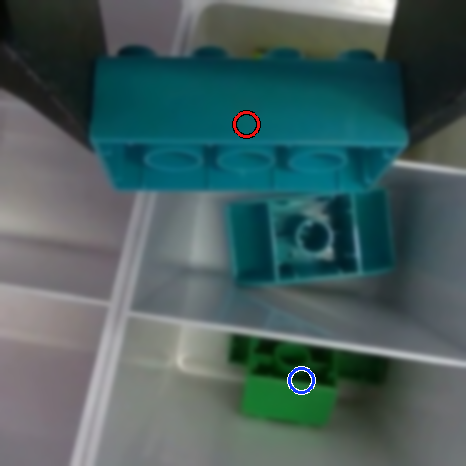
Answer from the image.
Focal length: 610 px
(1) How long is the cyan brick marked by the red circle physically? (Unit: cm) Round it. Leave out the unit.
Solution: 6
